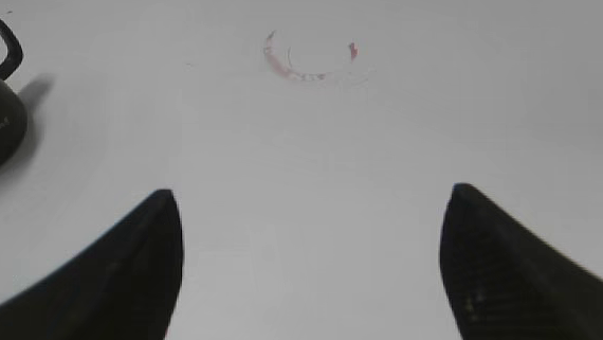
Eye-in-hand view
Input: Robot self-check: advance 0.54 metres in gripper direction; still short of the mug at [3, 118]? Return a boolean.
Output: False
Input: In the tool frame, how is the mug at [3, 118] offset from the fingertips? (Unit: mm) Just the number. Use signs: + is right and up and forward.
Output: (-217, -79, 246)
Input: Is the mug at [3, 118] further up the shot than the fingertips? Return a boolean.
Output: True
